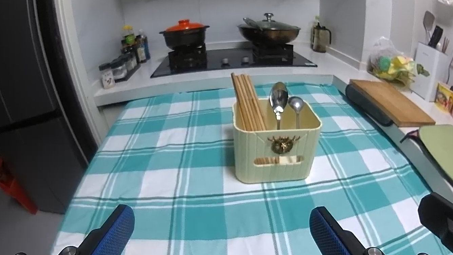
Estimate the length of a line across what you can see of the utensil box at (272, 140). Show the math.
True size: about 15.4 cm
Opposite edges: (233, 142), (319, 138)
Apparent size = sqrt((319 - 233)^2 + (142 - 138)^2) = 86 px
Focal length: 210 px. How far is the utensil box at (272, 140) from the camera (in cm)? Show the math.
Distance from the camera = focal length * true size / apparent size = 210 * 15.4 / 86 = 37.6 cm
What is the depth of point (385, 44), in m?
0.676
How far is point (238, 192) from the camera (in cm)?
39.4
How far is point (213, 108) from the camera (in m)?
0.671
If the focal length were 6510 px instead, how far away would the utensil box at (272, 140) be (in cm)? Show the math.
Distance from the camera = focal length * true size / apparent size = 6510 * 15.4 / 86 = 1165.7 cm
